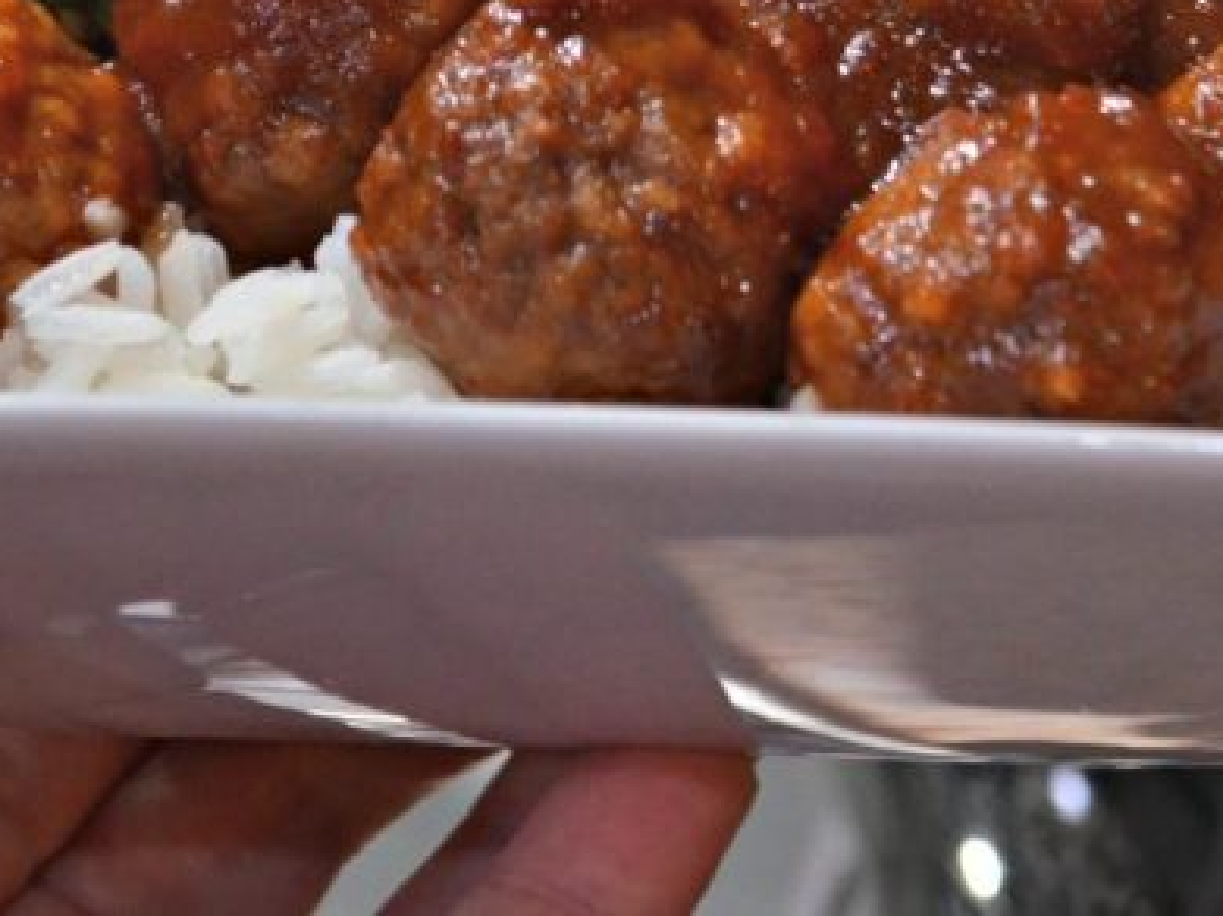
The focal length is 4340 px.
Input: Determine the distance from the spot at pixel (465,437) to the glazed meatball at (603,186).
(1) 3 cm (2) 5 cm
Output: (1)
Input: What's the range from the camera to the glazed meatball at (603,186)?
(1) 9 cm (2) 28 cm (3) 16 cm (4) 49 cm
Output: (2)
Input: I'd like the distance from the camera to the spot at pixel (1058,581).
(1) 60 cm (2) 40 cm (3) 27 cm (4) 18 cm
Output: (3)
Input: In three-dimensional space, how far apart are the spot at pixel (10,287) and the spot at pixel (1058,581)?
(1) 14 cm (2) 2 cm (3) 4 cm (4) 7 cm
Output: (4)
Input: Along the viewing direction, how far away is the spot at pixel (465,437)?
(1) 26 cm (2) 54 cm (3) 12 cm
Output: (1)
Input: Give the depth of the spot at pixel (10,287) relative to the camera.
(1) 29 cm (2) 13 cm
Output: (1)
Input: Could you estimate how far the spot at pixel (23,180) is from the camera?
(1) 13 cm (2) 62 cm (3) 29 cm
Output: (3)
